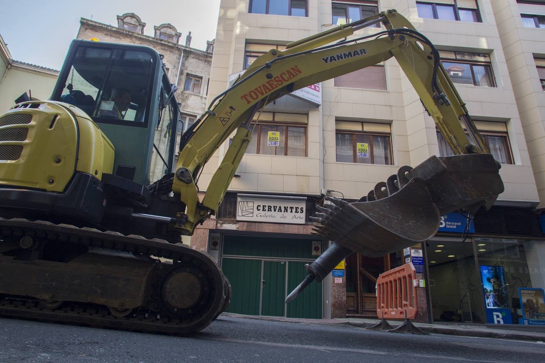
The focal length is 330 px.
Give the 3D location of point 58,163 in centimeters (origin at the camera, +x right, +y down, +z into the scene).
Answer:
(-201, -17, 313)

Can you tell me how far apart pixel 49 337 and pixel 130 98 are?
2805 mm

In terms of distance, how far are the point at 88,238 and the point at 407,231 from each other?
318 cm

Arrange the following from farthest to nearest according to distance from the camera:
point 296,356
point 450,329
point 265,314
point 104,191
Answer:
point 265,314
point 450,329
point 104,191
point 296,356

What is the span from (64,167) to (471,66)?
48.2 ft

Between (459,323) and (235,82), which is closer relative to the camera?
(235,82)

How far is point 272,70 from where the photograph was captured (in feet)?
15.4

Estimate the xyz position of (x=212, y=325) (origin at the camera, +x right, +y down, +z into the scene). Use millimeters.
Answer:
(-785, 1903, 4383)

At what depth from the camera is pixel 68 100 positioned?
4016 mm

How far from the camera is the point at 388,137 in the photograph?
1252 centimetres

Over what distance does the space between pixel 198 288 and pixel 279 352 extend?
0.90 metres

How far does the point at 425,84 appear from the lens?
4.99m

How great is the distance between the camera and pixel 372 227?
3.40m

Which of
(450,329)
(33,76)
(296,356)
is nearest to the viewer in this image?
(296,356)

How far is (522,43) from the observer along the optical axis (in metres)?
13.1

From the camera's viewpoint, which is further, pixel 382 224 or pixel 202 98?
pixel 202 98

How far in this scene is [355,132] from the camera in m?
12.5

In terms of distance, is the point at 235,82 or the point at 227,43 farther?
the point at 227,43

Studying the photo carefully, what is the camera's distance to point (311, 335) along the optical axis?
13.6 feet

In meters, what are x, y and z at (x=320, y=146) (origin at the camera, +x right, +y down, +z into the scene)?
(1.69, -1.24, 11.67)

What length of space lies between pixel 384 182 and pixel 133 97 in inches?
135

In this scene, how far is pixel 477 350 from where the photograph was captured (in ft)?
11.9

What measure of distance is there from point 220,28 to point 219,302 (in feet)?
43.0
